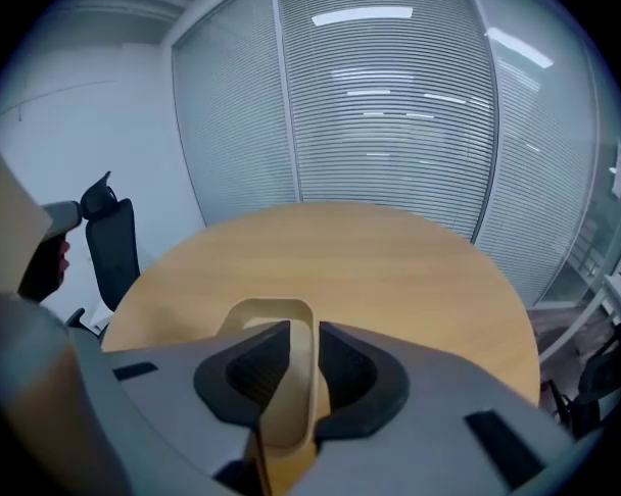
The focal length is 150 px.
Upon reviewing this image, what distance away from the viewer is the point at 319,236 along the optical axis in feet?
1.496

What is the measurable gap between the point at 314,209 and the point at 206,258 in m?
0.470

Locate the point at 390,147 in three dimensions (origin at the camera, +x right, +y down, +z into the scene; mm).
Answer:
(384, -483, 616)

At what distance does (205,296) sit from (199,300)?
1.5 cm

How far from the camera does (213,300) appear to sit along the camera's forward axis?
266mm

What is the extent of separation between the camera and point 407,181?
2.198ft

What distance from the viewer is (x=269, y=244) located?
1.450 feet

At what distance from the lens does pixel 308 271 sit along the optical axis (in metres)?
0.319

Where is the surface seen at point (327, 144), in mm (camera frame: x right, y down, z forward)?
(87, -535, 708)

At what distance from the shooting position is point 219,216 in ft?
4.242

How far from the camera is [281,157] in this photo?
82.3 centimetres

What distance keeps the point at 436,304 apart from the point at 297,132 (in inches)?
36.36

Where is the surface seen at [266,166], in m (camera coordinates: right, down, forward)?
(-0.278, -0.511, 0.886)

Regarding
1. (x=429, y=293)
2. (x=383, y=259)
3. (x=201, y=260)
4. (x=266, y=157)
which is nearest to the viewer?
(x=429, y=293)

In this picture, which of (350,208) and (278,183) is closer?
(350,208)

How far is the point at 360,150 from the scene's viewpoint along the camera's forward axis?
675 millimetres

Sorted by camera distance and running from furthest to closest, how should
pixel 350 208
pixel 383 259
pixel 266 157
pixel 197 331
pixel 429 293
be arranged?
pixel 266 157 > pixel 350 208 > pixel 383 259 > pixel 429 293 > pixel 197 331

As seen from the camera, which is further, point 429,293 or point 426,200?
point 426,200

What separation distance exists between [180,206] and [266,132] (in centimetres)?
110.8

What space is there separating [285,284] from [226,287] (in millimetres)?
130

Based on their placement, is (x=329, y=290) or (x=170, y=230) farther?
(x=170, y=230)

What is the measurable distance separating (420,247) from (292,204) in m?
0.637

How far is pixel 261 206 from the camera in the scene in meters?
1.058
